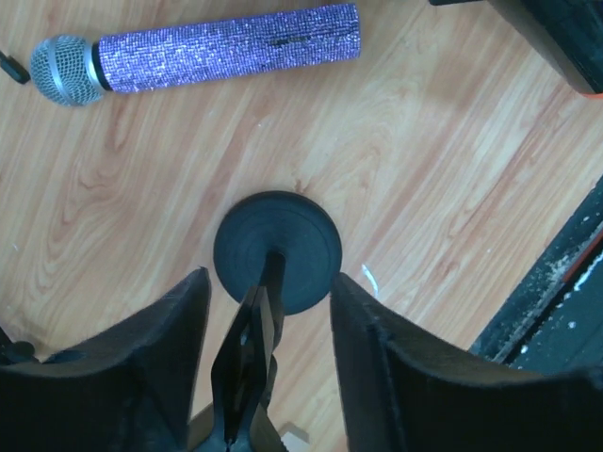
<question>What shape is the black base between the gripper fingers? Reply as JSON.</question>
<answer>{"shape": "round"}</answer>
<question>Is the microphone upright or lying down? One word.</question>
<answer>Lying</answer>
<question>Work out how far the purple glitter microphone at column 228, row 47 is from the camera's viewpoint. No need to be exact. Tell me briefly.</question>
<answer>That's 28 centimeters.</answer>
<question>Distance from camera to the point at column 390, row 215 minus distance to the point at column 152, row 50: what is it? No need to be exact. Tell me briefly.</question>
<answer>7 centimeters more distance.</answer>
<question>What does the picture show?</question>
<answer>A dark gripper is above a light wood-grain surface with a black round base on a stem and a sparkly purple microphone lying nearby.</answer>
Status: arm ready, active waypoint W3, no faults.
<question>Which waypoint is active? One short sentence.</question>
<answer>The active waypoint is W3.</answer>
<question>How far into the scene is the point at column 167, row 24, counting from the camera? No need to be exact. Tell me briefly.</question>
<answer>The depth is 31 centimeters.</answer>
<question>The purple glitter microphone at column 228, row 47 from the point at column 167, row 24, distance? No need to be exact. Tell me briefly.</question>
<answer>Approximately 7 centimeters.</answer>
